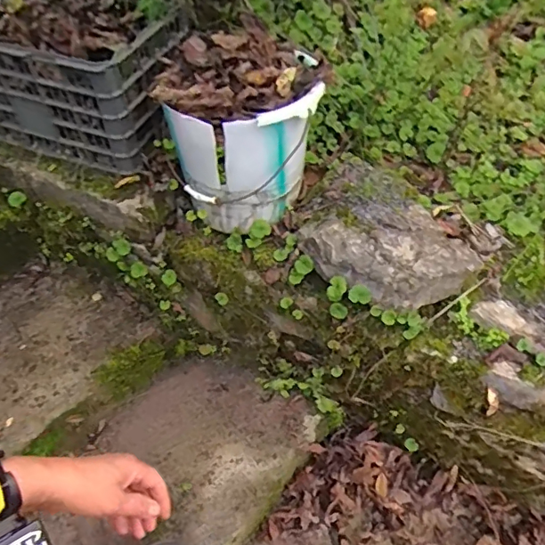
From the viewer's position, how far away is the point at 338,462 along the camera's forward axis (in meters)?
1.26

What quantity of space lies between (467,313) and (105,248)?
0.85 meters

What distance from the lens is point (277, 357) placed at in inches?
49.93

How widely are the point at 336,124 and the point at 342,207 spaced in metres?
0.42

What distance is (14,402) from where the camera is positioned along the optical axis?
3.926 ft

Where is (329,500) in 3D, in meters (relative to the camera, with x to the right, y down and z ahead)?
(0.142, 0.564, 1.235)

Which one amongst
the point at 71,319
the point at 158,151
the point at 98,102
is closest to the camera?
the point at 98,102

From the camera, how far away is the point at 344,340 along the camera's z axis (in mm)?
1088

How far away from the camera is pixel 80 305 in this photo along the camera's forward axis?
135.4 cm

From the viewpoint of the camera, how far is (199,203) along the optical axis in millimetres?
1089

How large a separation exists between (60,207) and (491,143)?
110.2 cm

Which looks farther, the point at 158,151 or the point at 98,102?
the point at 158,151

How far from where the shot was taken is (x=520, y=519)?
47.04 inches

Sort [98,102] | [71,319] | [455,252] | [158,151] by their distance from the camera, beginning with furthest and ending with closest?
[71,319] → [158,151] → [98,102] → [455,252]

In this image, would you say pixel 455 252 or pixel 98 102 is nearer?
pixel 455 252

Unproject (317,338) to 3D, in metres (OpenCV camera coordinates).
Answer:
(0.098, 0.146, 1.109)

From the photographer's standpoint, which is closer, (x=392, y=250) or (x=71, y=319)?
(x=392, y=250)

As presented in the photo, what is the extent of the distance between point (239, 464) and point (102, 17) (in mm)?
1056

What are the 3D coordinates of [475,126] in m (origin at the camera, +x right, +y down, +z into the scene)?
(0.547, -0.392, 1.404)

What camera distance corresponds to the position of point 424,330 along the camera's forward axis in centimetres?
99.0

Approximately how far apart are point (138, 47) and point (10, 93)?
33.7 centimetres

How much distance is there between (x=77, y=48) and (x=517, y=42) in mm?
1305

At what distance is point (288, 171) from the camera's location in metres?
1.01
